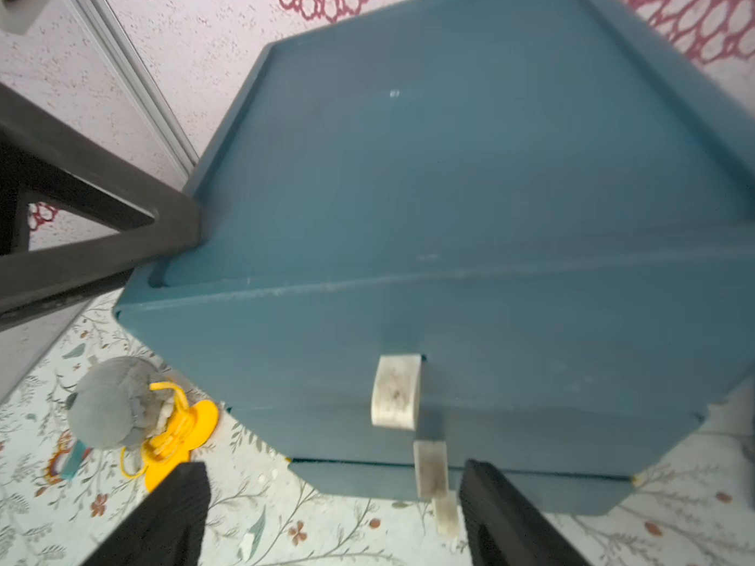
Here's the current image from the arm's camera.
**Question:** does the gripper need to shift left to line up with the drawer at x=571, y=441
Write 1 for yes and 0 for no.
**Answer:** 0

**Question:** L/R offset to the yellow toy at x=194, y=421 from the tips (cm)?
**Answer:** 13.5 to the left

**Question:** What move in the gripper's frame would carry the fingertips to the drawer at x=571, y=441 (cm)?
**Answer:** 9.6 to the right, 3.5 down, 4.3 forward

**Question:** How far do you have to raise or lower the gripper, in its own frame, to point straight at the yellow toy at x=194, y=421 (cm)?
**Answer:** 18.3 down

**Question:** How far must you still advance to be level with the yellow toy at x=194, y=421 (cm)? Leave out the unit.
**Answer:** 19.2

